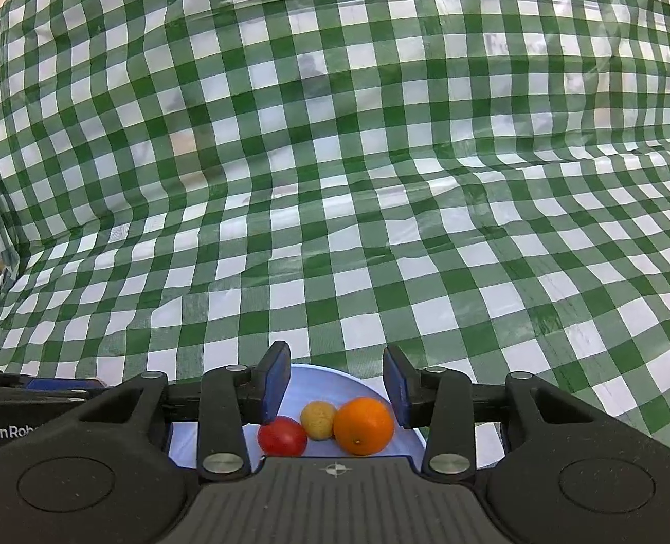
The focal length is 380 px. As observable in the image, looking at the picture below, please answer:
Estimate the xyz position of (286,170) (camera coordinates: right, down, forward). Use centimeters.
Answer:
(-6.3, -13.2, 48.8)

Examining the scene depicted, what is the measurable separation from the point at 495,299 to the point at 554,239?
0.11 meters

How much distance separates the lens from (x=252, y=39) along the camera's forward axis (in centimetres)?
39.5

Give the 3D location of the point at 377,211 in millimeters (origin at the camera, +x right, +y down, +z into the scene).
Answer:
(45, -65, 410)

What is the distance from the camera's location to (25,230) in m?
0.47

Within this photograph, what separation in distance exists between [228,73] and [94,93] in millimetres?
183

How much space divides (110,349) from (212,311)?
0.12 m

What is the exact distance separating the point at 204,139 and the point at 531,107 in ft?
1.45

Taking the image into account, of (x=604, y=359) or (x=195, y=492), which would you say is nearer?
(x=195, y=492)

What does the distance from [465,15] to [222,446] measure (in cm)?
51.0

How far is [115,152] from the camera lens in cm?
44.4

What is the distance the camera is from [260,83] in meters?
0.42

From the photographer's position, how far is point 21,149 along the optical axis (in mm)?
404

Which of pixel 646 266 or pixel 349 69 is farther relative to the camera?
pixel 349 69

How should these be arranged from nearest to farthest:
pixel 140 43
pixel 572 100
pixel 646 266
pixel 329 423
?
pixel 329 423 < pixel 646 266 < pixel 140 43 < pixel 572 100

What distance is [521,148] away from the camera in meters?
0.47

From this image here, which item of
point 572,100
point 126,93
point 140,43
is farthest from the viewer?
point 572,100

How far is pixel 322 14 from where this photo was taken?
386 mm

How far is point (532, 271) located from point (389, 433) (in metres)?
0.20

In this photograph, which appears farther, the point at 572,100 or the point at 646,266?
the point at 572,100

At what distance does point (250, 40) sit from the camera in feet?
1.30

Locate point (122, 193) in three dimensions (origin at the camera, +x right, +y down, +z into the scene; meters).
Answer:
(-0.295, -0.107, 0.469)

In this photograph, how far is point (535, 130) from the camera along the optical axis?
0.46 meters
